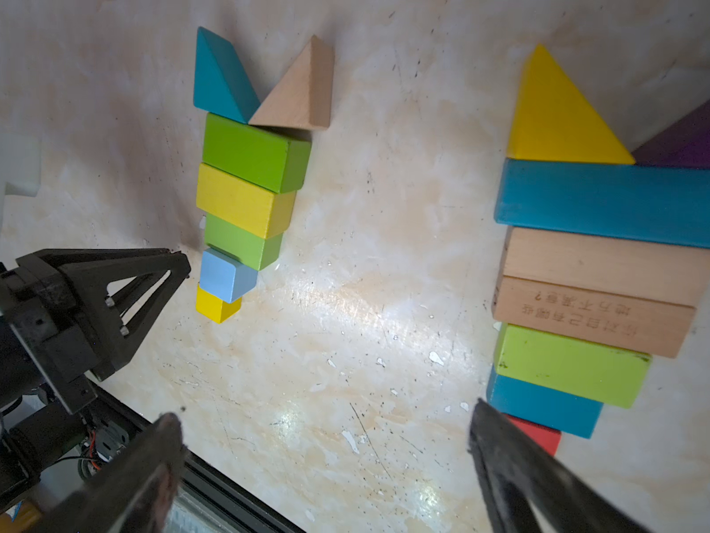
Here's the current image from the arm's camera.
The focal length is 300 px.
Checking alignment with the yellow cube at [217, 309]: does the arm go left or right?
left
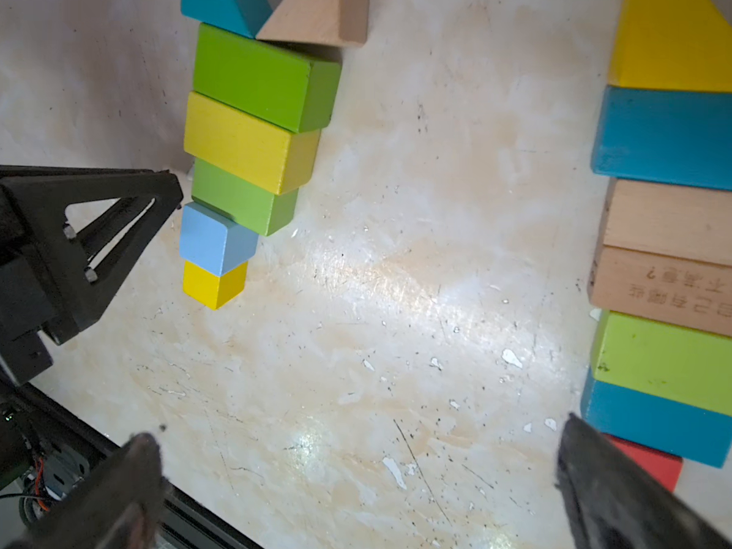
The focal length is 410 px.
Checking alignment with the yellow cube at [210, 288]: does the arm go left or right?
left
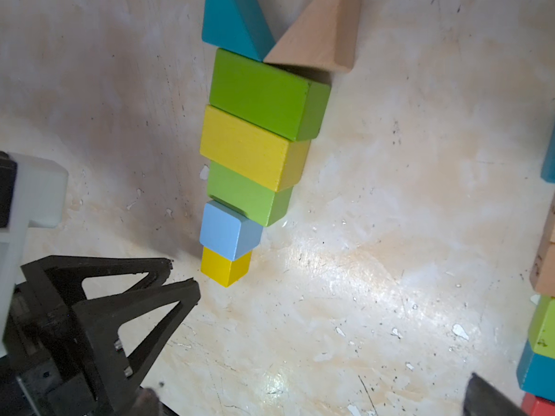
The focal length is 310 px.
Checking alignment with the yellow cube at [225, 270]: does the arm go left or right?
left
